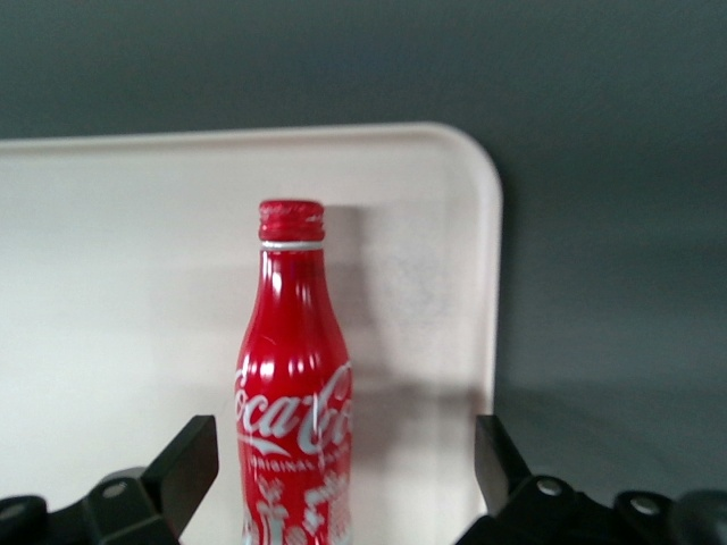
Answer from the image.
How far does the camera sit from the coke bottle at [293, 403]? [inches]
around 7.1 inches
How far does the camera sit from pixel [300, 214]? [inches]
around 7.5 inches
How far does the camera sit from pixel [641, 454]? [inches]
around 8.0 inches
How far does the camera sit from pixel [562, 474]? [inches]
around 8.3 inches
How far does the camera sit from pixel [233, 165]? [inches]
around 9.1 inches
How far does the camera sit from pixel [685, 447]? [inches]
around 7.8 inches
